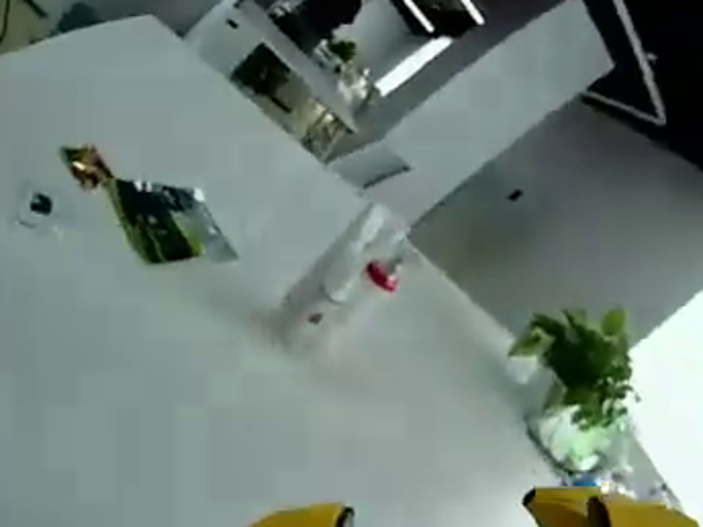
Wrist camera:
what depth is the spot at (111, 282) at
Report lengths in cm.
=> 34.2 centimeters
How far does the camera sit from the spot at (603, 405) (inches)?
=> 37.4 inches
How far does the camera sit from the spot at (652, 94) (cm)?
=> 258.6 centimeters
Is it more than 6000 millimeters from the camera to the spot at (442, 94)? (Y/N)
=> N
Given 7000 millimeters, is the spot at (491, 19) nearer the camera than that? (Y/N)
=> Y
